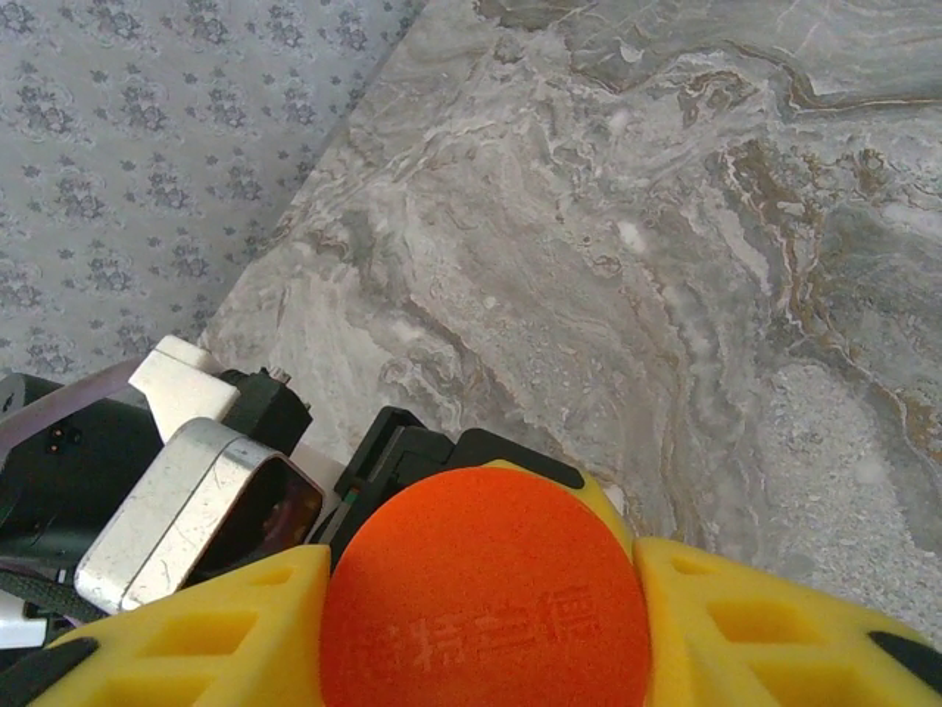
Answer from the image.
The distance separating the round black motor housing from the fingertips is 149 mm.
